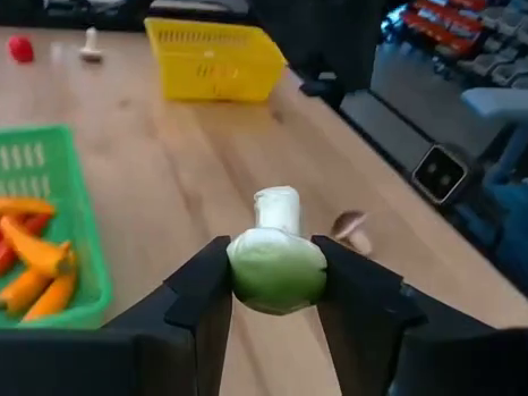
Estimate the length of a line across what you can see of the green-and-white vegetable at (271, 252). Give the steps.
True size ≈ 2.0 cm
Opposite edges: (232, 270), (306, 238)
Size in pixels = sqrt((306 - 232)^2 + (270 - 238)^2) = 81 px
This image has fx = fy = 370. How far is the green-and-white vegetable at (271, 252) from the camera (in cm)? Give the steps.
Depth = focal length * true size / size in pixels = 370 * 2.0 / 81 = 9.1 cm
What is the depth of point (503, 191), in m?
0.71
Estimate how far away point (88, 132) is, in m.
0.35
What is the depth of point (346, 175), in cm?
37.0
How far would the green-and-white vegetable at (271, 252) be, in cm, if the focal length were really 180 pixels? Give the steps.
Depth = focal length * true size / size in pixels = 180 * 2.0 / 81 = 4.4 cm
